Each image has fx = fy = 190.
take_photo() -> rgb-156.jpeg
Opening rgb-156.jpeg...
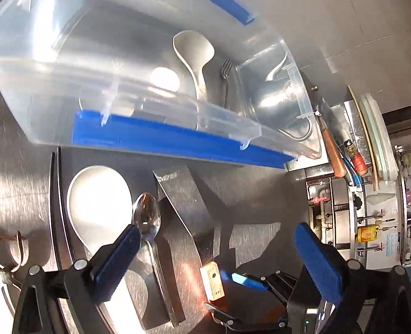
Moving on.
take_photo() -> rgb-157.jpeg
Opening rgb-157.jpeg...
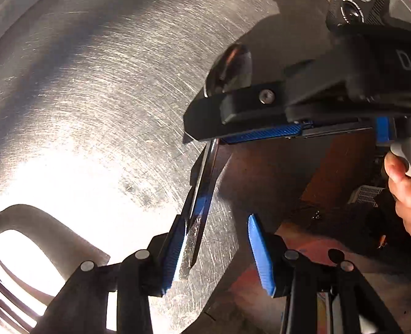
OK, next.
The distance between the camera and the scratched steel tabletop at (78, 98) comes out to 109 mm.
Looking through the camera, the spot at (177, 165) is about 136 mm away.
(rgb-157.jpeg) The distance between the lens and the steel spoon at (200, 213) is 118 mm.
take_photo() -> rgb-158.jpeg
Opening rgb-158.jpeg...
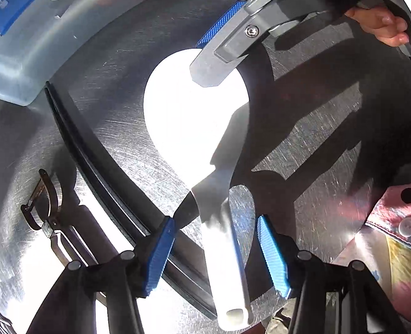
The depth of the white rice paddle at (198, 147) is 130 mm.
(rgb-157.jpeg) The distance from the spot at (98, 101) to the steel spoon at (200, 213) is 106 mm.
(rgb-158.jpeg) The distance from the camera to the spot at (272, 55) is 153 mm.
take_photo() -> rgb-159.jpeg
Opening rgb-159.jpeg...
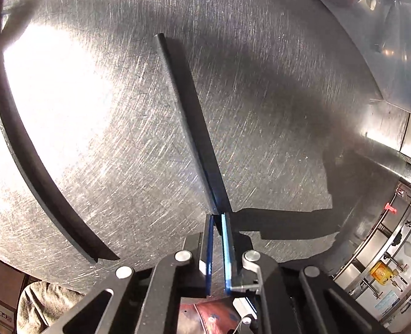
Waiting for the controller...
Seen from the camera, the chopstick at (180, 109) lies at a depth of 103 mm.
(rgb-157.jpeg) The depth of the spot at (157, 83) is 126 mm.
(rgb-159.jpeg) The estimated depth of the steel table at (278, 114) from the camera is 120 mm.
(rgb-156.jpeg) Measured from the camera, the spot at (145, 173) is 223 mm away.
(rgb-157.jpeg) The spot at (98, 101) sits 114 mm from the camera.
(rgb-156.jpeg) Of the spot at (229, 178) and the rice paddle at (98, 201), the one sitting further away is the spot at (229, 178).
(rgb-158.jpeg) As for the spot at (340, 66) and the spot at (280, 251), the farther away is the spot at (340, 66).
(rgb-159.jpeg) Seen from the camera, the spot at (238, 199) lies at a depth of 139 mm.
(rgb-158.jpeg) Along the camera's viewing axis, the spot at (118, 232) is 156 mm out.
